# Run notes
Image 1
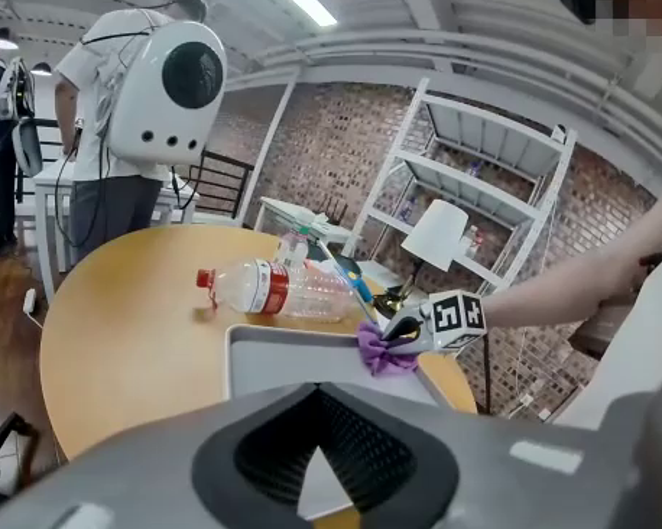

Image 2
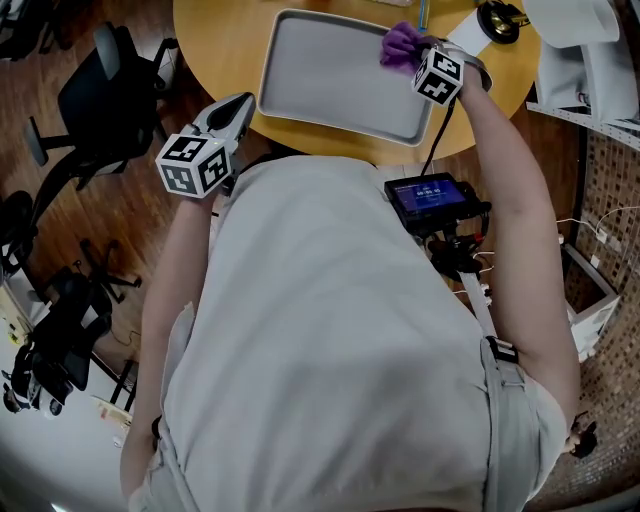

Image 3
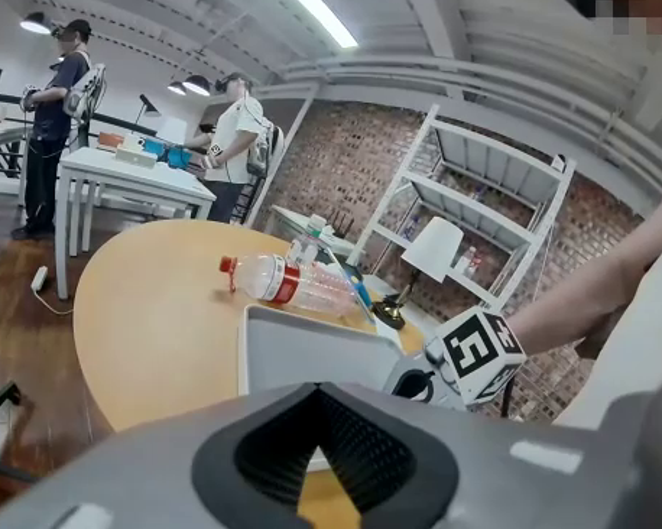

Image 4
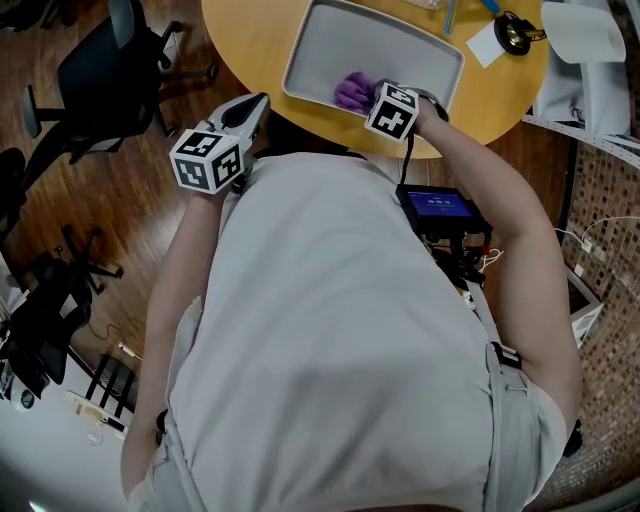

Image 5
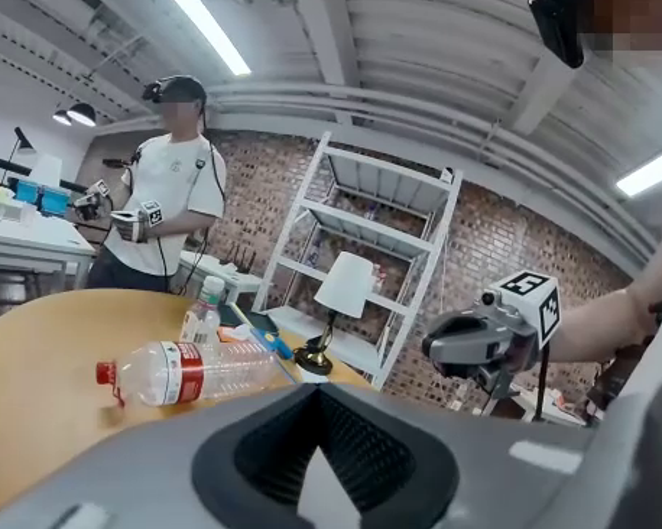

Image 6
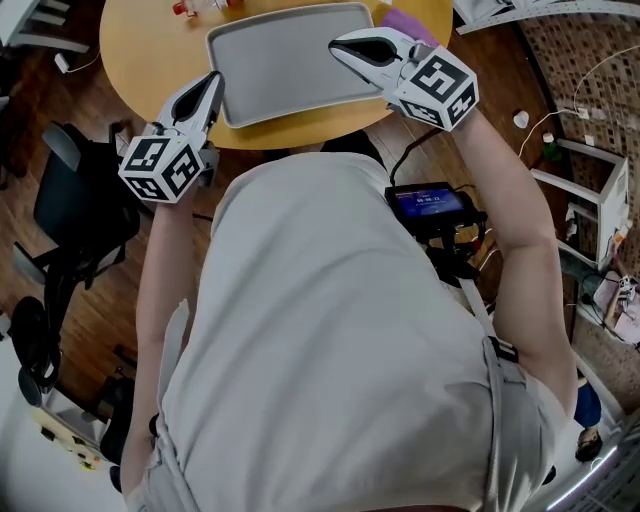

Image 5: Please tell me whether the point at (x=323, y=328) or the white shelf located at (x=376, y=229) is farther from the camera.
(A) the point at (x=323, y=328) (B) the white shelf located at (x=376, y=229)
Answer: (A)
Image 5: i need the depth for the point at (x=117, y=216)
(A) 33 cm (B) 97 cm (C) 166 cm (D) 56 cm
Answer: (D)
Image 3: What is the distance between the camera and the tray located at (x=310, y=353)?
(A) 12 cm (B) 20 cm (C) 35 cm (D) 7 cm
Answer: (C)
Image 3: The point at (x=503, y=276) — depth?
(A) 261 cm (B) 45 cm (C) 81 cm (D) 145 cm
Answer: (D)
